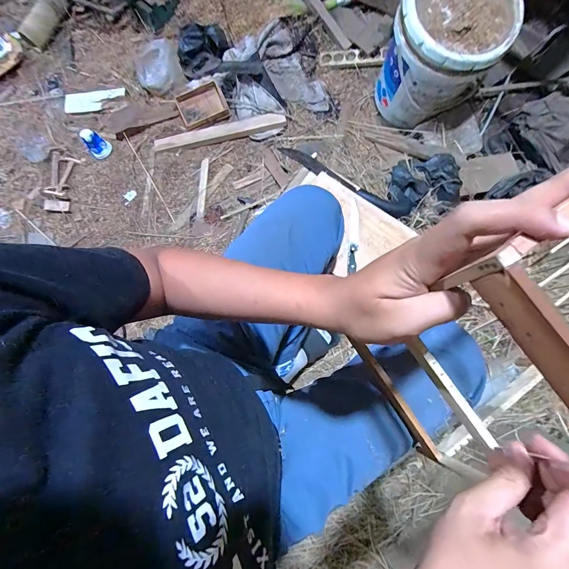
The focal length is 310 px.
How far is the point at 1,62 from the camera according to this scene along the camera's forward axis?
44.40 inches

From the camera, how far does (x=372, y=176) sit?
105.3 centimetres

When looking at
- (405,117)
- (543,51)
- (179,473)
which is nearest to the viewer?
(179,473)

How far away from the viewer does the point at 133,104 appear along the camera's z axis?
1092 mm

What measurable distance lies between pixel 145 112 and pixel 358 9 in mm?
924

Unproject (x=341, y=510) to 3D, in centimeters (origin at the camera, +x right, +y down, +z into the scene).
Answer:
(15.0, 59.5, 82.8)

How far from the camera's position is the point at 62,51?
45.07 inches

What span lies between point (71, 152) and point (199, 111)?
1.461 feet

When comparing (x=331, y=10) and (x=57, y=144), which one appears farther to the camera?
(x=331, y=10)

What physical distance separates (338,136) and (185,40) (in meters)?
0.61

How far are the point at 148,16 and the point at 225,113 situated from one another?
1.556 feet

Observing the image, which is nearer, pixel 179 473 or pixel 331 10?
pixel 179 473

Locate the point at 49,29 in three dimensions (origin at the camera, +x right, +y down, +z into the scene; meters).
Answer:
(-0.835, -0.905, 1.113)

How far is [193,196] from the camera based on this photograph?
3.469 ft

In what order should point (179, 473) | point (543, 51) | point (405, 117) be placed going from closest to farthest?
point (179, 473) → point (405, 117) → point (543, 51)

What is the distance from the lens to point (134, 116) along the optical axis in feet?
3.54

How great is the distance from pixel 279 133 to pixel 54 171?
0.77 m

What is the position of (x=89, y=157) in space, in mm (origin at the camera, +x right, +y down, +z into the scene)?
(-653, -426, 1052)

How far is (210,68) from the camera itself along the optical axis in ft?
3.66

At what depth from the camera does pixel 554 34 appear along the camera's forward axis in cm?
110.1

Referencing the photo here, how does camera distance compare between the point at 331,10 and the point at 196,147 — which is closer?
the point at 196,147

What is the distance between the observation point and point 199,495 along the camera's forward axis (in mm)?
208

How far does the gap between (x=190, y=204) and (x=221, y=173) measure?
15.4 cm
